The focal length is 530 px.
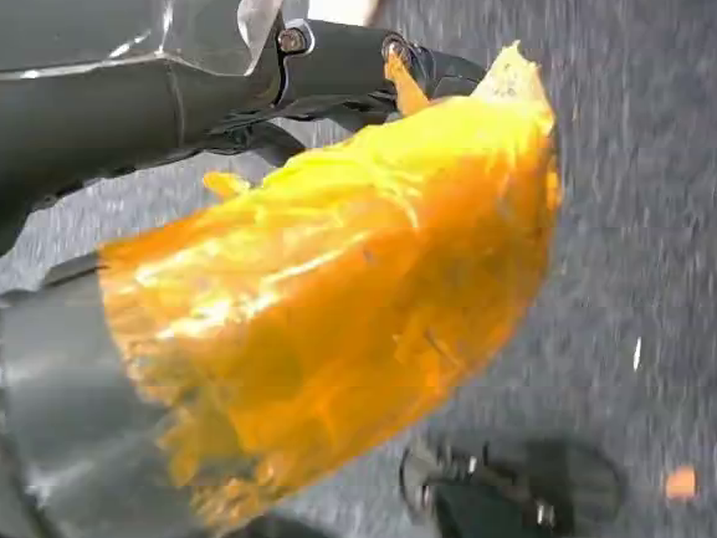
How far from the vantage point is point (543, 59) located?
0.565m

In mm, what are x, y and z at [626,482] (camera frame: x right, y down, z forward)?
(246, 196, 482)

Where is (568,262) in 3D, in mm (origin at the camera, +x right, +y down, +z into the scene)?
(210, -6, 530)

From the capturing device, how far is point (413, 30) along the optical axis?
649 millimetres

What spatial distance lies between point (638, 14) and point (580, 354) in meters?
0.343

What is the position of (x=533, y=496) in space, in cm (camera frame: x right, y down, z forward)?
(17.3, 22.5, 52.1)

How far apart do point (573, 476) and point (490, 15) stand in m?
0.500

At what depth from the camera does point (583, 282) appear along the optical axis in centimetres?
52.1

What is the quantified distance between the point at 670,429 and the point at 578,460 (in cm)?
8.7

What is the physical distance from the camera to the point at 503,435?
0.544 meters

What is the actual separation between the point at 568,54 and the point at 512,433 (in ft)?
1.306

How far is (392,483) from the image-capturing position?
60.7 cm

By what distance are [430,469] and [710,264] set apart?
0.343 metres

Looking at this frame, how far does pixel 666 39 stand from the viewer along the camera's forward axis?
1.666 ft

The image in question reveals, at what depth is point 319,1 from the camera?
2.296 ft

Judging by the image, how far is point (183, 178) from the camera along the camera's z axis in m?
0.818

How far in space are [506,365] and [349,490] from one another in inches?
9.59

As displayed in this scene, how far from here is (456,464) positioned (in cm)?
56.3
